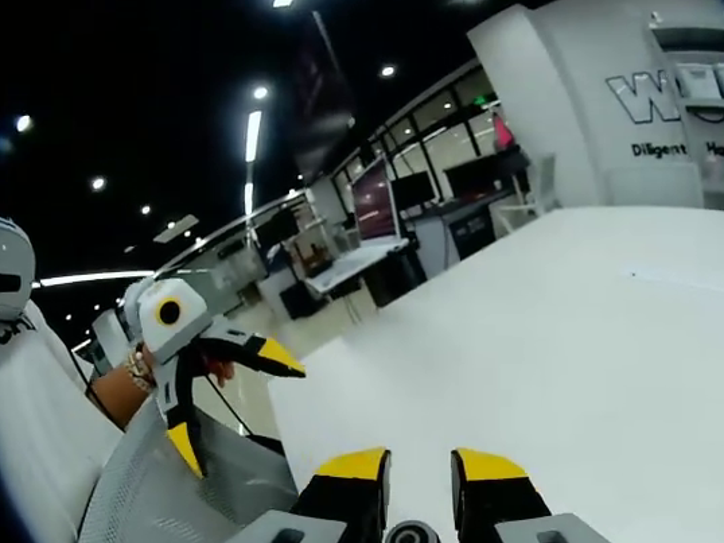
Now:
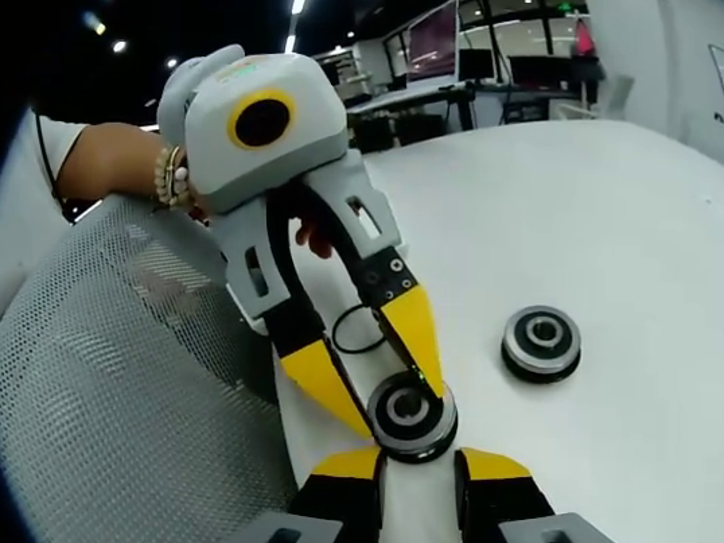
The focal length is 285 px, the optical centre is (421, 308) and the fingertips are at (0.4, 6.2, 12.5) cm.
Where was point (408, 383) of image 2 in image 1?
[408, 527]
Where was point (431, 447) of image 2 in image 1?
out of view
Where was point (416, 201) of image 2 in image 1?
[384, 379]
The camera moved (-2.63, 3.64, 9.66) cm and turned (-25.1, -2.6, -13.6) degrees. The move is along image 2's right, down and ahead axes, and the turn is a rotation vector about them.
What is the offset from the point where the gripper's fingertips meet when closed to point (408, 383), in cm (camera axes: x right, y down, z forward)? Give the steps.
Match in image 1: (408, 527)
Lens distortion: too large to triangulate
Depth by eye ≈ 13.1 cm
Right of the camera = (x - centre x) * depth / focal length = (408 - 421) * 13.1 / 285 = -0.6 cm
Down from the camera = (y - centre y) * depth / focal length = (383 - 308) * 13.1 / 285 = 3.4 cm
Offset = (right, down, depth) - fingertips = (-0.6, 3.4, 13.1) - (0.4, 6.2, 12.5) = (-1.0, -2.8, 0.6) cm
Is that point where the fingertips would close? no
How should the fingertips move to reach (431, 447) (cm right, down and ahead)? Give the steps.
Match in image 1: out of view, so can't triangulate
Depth by eye ≈ 11.3 cm
Right of the camera ≈ 0.4 cm
Down from the camera ≈ 6.0 cm
Offset = (right, down, depth) - fingertips = (0.4, 6.0, 11.3) - (0.4, 6.2, 12.5) = (0.0, -0.2, -1.2) cm
Is that point where the fingertips would close? yes
